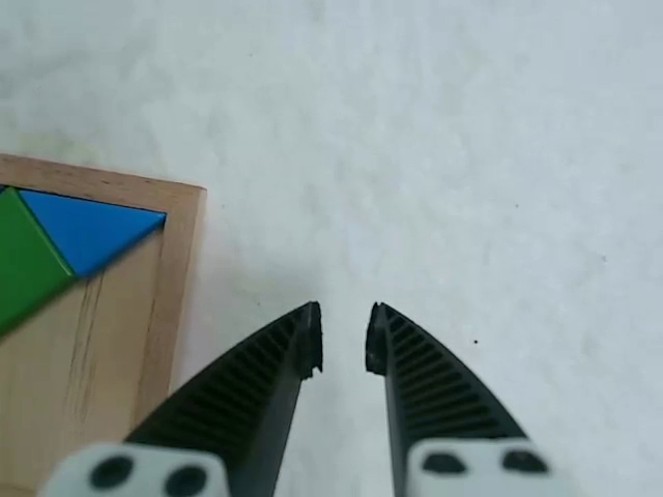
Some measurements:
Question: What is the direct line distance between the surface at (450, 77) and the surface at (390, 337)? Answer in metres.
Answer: My estimate is 0.094 m.

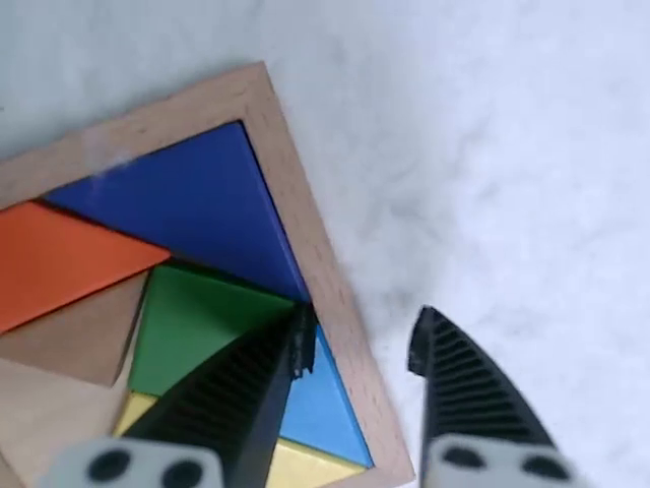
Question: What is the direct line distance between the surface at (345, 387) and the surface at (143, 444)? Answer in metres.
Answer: My estimate is 0.069 m.

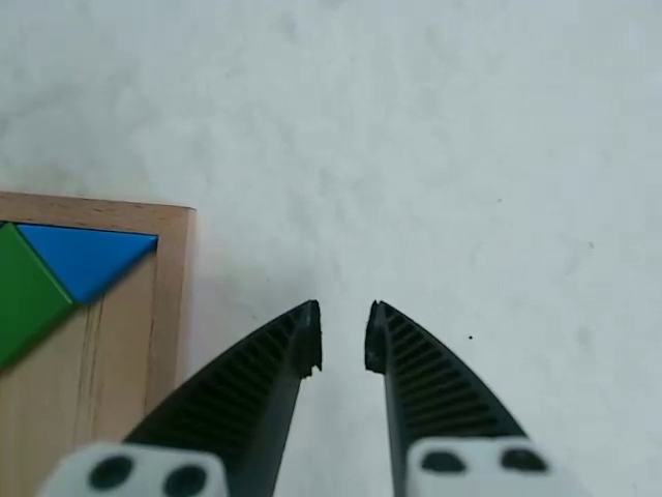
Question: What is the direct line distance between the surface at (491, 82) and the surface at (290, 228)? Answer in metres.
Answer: My estimate is 0.086 m.

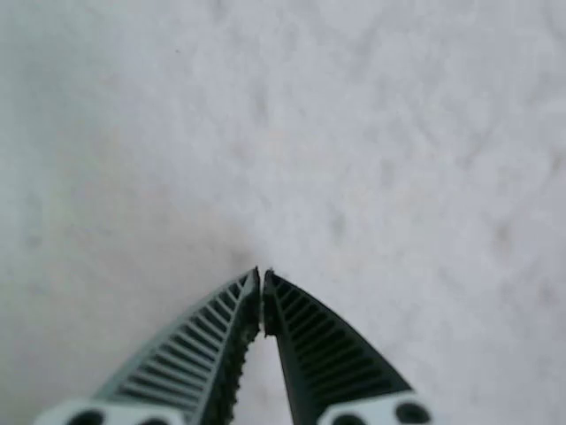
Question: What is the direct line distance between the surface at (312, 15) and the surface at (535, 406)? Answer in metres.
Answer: My estimate is 0.145 m.

